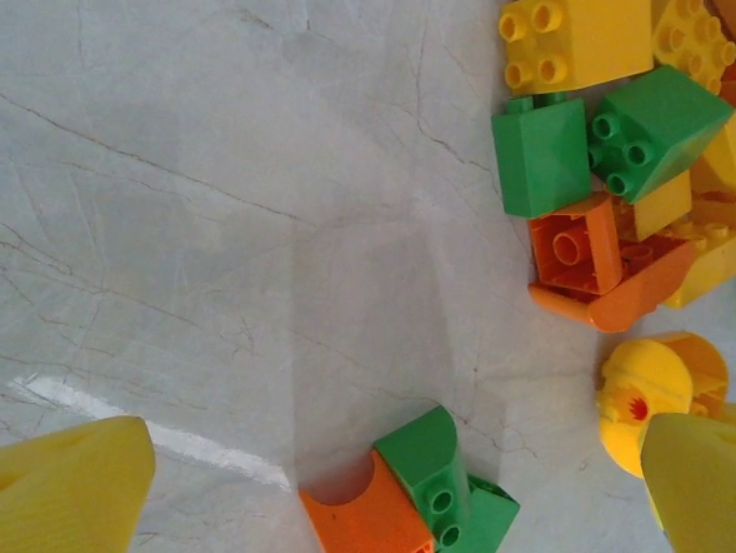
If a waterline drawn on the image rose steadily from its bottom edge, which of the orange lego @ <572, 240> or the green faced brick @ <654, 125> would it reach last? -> the green faced brick
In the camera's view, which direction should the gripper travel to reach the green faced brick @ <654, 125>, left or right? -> right
